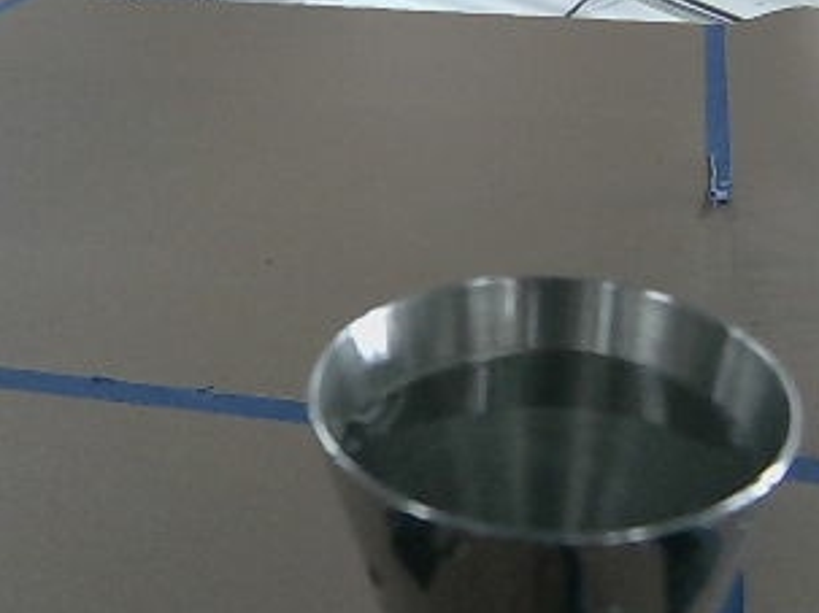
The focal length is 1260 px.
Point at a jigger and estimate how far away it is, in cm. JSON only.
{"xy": [552, 446], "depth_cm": 14.0}
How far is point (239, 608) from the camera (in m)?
0.261
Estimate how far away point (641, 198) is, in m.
0.460
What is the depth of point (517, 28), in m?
0.675
